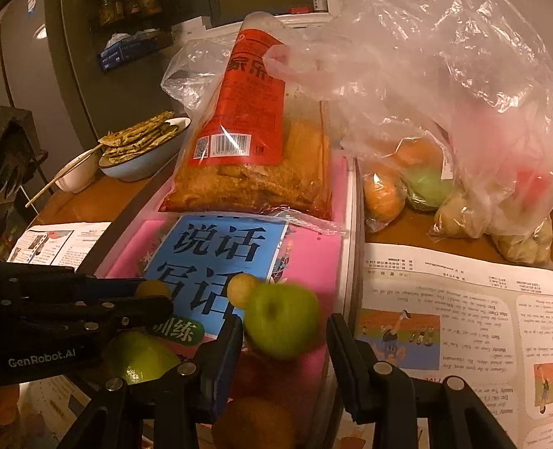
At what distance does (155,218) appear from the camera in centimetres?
25.3

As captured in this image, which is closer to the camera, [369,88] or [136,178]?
[369,88]

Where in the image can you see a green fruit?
[142, 358]

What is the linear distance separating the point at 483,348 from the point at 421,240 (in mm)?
108

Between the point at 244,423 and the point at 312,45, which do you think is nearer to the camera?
the point at 244,423

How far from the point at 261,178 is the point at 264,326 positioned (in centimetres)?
12.5

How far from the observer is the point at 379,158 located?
196 mm

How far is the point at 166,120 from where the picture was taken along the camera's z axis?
0.40 metres

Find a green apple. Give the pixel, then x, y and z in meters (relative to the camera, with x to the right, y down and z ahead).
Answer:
[283, 321], at (0.003, 0.048, 0.118)

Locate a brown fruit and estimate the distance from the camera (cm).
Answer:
(254, 432), 7.3 cm

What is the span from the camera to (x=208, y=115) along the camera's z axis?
244 millimetres

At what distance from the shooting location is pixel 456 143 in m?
0.16

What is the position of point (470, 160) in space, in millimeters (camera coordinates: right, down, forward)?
(154, -58, 154)

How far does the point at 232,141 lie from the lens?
206mm

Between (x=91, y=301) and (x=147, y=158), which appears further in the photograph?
(x=147, y=158)

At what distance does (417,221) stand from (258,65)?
218mm

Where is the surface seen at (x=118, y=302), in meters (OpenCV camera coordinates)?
(-0.089, 0.040, 0.116)

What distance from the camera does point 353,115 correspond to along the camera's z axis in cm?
19.3

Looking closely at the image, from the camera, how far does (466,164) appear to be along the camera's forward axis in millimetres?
161

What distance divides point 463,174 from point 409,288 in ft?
0.38
